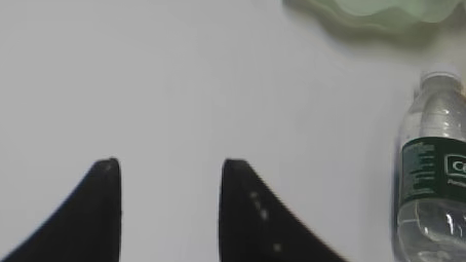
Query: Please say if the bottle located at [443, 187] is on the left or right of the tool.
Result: right
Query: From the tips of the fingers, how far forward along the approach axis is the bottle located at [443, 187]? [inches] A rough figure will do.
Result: 7 inches
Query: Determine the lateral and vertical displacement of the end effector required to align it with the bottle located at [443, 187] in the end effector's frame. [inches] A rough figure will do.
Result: right: 7 inches, then down: 5 inches
